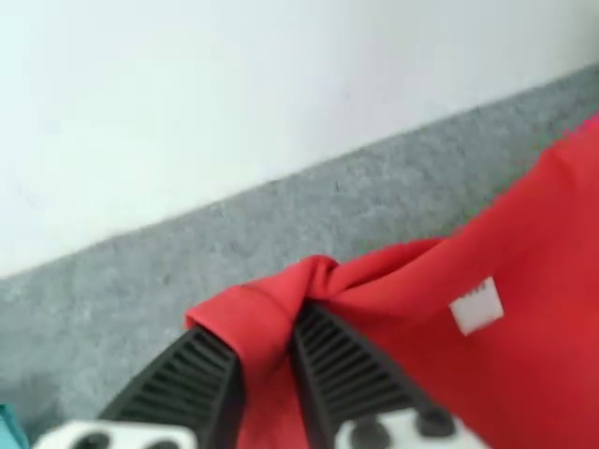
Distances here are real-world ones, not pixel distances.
Input: Distance between the spot at pixel (329, 427) and the spot at pixel (89, 163) please
Output: 28.5 cm.
Input: Is the spot at pixel (219, 430) or is the spot at pixel (272, 126) the farther one from the camera?
Output: The spot at pixel (272, 126).
Input: Which lies at the greater depth: the spot at pixel (131, 211) or the spot at pixel (329, 427)?
Output: The spot at pixel (131, 211).
Input: If you measured straight from the spot at pixel (219, 430) to the spot at pixel (272, 126) with a ruler, what would you get?
Output: 25.0 cm.
Input: Tell me the distance between the camera and the spot at pixel (231, 173).
Output: 33.3 cm.
Input: From this vantage point, how far off is the spot at pixel (89, 163)?
Output: 30.7 cm.
Input: Estimate the distance between the camera and the spot at pixel (161, 227).
Output: 33.2 cm.
